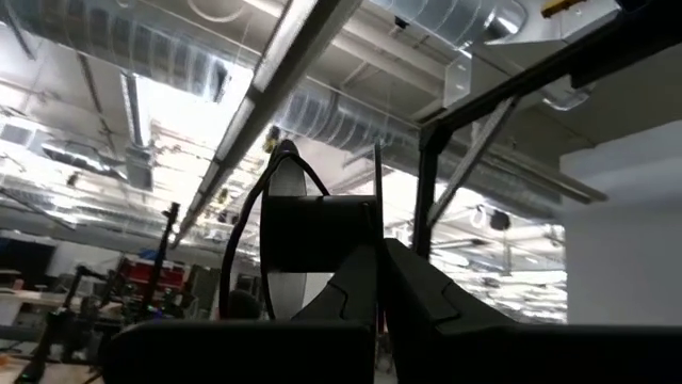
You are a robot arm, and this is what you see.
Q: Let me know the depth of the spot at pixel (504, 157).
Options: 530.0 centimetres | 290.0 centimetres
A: 290.0 centimetres
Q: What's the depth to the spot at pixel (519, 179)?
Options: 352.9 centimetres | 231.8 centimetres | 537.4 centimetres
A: 352.9 centimetres
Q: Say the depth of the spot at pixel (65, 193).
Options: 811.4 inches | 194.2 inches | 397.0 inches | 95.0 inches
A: 194.2 inches
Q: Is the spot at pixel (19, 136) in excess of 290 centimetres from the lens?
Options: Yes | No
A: Yes
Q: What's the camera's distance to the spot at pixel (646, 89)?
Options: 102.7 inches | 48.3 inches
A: 102.7 inches
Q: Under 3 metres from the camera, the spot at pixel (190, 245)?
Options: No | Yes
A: No
